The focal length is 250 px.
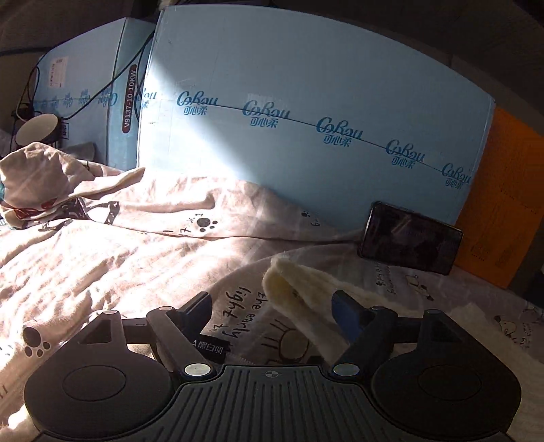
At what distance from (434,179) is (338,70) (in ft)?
0.59

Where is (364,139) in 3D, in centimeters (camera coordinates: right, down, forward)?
(10.7, -11.2, 26.9)

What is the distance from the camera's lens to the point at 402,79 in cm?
22.8

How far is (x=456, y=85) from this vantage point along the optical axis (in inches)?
8.45

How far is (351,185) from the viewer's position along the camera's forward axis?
294 mm

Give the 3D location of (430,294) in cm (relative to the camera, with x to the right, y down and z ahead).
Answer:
(18.3, 7.0, 24.8)

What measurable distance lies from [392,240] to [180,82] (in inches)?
13.17

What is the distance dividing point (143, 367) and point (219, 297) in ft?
0.40

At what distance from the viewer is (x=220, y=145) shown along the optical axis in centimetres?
29.2

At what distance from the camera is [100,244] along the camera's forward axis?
0.642 feet

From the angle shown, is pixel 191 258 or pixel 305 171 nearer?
pixel 191 258

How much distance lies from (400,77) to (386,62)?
0.078 feet

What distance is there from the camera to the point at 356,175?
28.8 centimetres

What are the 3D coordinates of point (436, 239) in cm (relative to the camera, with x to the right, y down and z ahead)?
(22.6, 0.6, 30.0)

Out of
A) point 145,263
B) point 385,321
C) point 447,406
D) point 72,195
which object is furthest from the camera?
point 72,195

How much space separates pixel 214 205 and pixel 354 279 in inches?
6.73

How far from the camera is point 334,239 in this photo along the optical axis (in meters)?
0.29

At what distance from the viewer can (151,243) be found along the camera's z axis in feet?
0.71

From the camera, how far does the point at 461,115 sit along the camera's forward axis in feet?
0.76

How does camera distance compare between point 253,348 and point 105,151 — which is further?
point 105,151

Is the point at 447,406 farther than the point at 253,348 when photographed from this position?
No

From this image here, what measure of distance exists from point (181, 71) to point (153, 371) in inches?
12.61

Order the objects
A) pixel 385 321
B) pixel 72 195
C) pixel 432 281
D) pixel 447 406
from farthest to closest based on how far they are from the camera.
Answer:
pixel 432 281 > pixel 72 195 > pixel 385 321 > pixel 447 406
